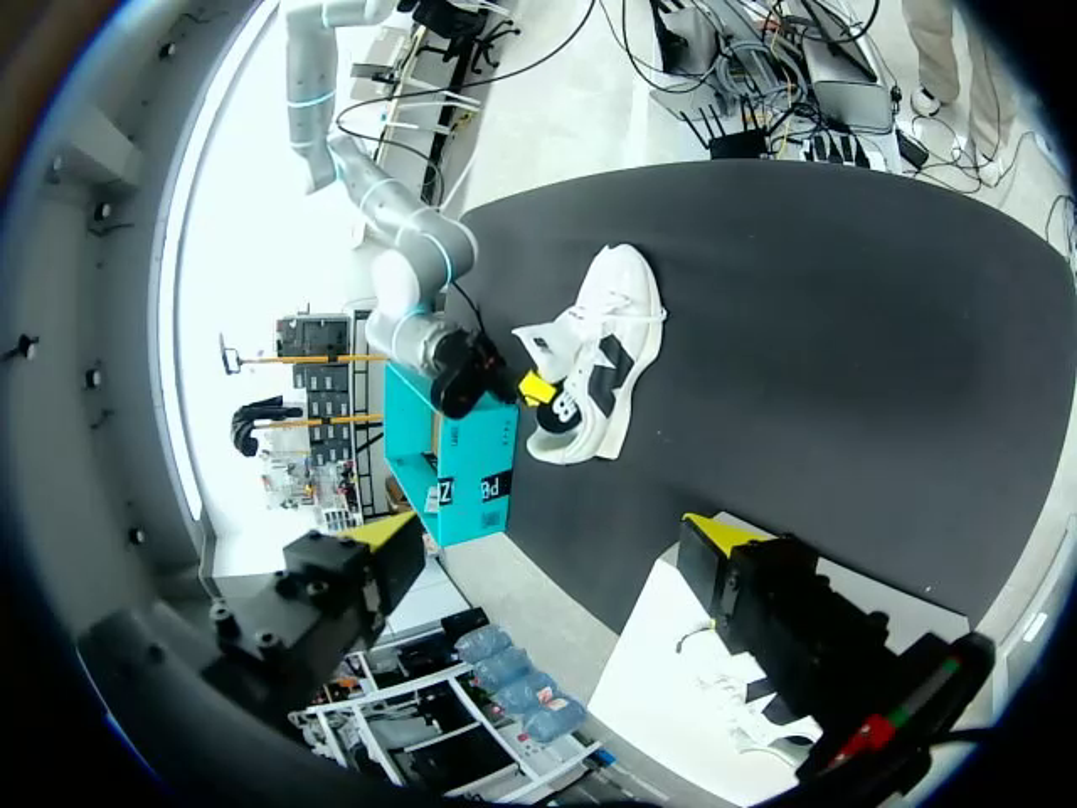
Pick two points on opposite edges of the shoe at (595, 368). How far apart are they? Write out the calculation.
Actual span ≈ 24.2 cm
Edge pixels: (584, 278), (606, 458)
Apparent span = √((606 - 584)² + (458 - 278)²) = 181 px
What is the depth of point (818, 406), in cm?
27.2
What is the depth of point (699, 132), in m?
0.888
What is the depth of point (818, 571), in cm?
24.0
